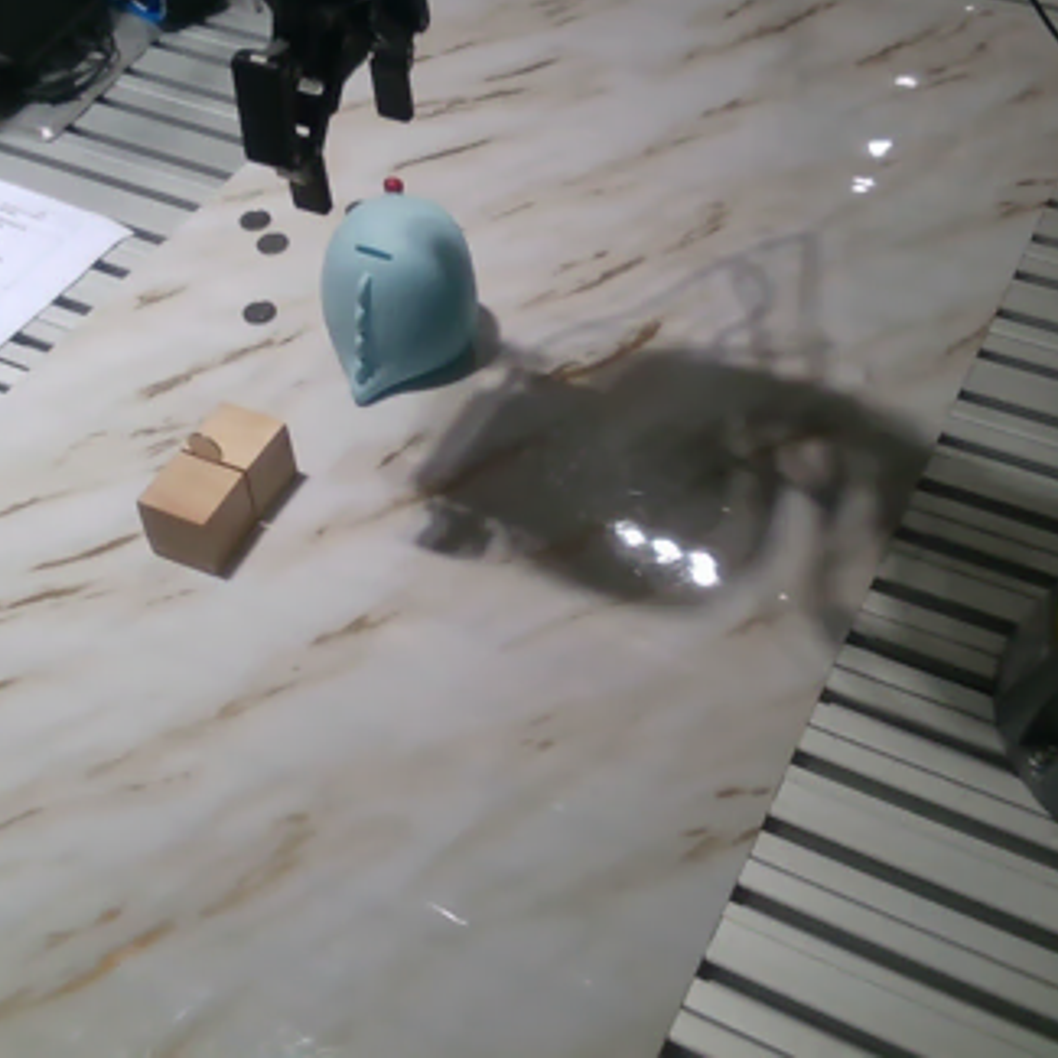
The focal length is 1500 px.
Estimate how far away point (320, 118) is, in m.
0.768
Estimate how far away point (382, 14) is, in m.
0.777
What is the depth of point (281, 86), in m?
0.728
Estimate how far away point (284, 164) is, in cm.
75.3
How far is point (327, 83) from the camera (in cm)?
75.8
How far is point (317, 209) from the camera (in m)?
0.805
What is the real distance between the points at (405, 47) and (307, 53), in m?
0.094
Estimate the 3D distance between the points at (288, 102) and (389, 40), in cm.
8.7
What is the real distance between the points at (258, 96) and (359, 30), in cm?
7.6
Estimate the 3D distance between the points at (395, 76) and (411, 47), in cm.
2.0
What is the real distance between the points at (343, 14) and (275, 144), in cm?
7.7
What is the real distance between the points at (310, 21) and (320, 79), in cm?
3.5
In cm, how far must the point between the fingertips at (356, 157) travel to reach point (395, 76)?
5.1
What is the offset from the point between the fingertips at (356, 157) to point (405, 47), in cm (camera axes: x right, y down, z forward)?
2.9, -5.8, -1.4
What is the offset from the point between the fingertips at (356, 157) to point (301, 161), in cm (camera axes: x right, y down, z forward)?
-2.1, 1.5, -6.3
